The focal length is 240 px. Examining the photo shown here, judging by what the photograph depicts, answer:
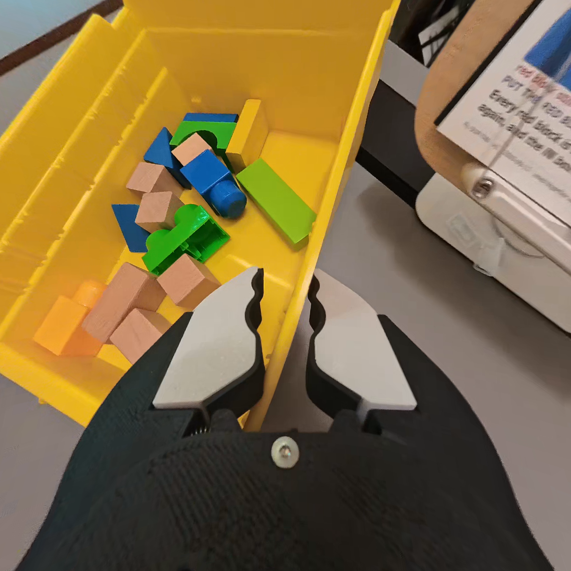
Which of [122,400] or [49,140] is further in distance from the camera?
[49,140]

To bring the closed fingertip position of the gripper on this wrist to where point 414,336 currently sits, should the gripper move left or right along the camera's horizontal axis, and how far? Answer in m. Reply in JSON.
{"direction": "right", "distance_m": 0.128}

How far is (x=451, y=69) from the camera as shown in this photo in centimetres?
14.6

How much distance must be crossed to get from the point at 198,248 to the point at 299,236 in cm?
8.8

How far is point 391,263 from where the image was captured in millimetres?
254

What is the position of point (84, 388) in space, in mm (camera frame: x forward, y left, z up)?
(156, 131, -67)

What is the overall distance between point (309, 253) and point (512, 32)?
159mm

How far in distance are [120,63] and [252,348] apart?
255 mm

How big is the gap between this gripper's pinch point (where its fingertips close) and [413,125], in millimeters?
287

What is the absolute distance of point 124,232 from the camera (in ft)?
0.699

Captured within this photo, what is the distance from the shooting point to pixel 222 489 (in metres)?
0.045

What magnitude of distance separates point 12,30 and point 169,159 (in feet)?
0.969

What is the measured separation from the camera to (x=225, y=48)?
0.625 feet

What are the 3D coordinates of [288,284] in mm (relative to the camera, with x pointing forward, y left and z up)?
(197, -3, 1)

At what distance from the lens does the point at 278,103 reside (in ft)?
0.708

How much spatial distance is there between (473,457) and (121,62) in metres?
0.307

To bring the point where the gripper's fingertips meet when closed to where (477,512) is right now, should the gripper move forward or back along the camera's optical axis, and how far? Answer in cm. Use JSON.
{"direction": "back", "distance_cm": 10.2}

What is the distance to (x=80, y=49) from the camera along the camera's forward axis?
0.166m

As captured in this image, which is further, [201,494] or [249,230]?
[249,230]

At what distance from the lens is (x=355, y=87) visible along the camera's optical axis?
0.599 feet

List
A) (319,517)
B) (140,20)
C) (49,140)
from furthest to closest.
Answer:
1. (140,20)
2. (49,140)
3. (319,517)

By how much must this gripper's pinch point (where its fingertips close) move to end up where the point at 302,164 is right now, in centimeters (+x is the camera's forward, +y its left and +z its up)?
(8.5, -1.6, 10.8)

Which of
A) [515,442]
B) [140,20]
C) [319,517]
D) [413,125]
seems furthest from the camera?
[413,125]

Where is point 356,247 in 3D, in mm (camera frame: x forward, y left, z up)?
(256, -76, 40)

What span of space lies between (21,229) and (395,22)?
203.4 cm

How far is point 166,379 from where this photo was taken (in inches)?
2.70
